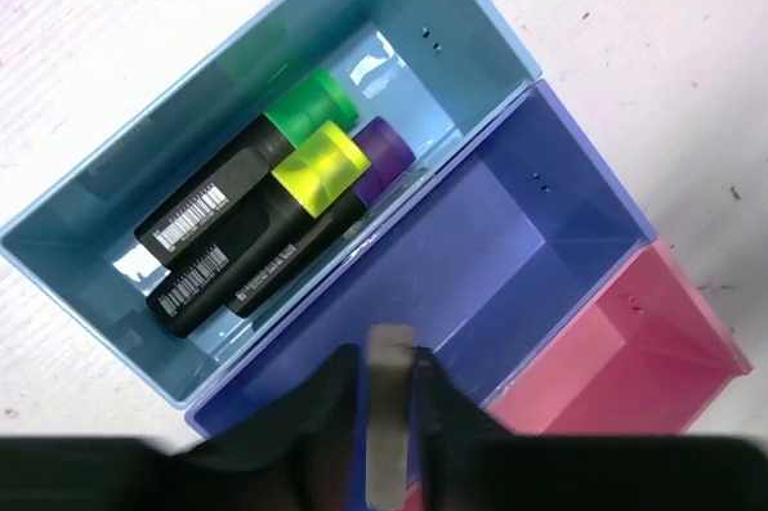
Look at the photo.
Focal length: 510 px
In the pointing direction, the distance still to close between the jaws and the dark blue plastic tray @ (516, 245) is one hundred two millimetres.
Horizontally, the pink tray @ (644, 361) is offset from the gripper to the right.
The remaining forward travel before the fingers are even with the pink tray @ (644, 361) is fifty-nine millimetres.
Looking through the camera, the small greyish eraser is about one hundred thirty-four millimetres away.
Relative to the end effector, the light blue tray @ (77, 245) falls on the left.
